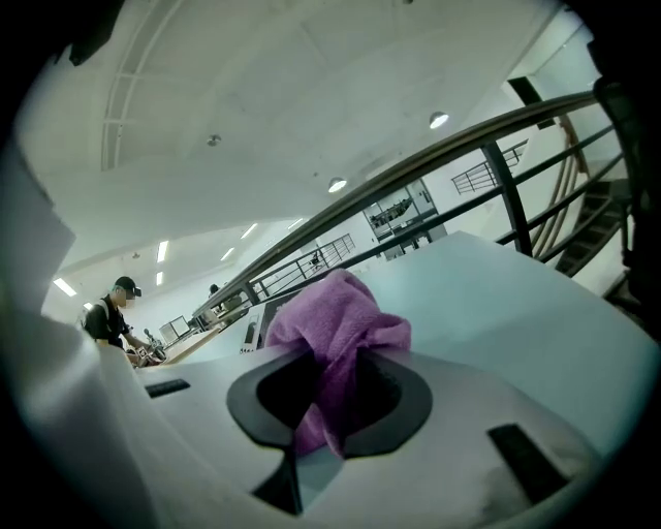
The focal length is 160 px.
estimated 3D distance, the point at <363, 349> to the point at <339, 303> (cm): 3.0
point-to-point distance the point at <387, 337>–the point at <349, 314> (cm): 2.5
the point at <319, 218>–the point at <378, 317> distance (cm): 56.3
